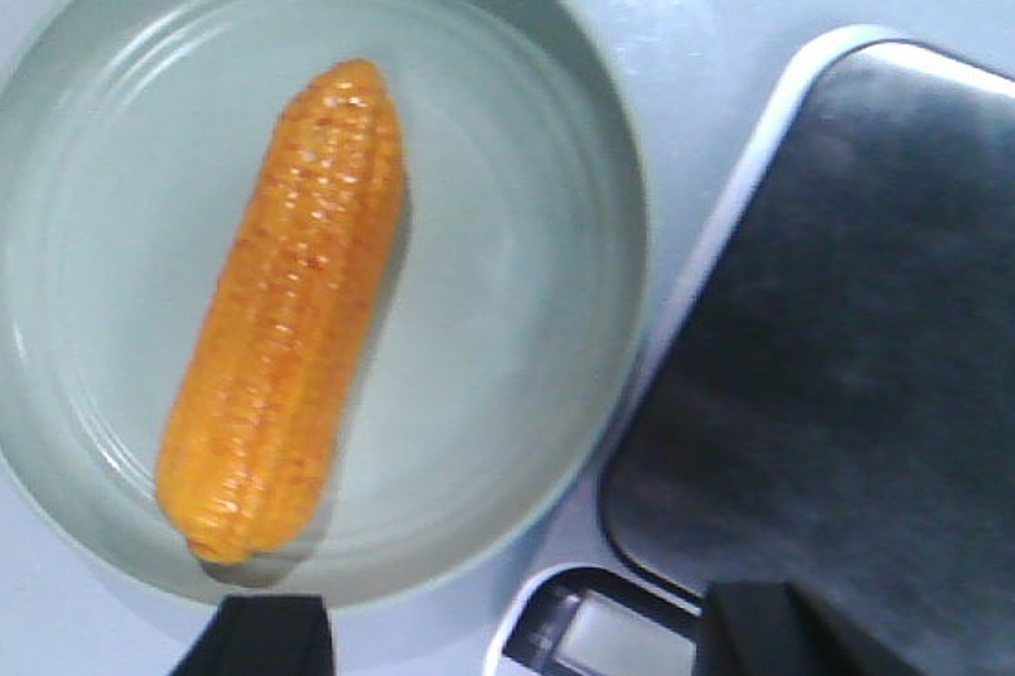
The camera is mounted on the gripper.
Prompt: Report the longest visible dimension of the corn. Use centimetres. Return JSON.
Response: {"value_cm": 13.7}

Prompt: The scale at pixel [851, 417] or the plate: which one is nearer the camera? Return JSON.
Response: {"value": "scale"}

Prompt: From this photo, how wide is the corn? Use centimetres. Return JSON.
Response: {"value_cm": 4.2}

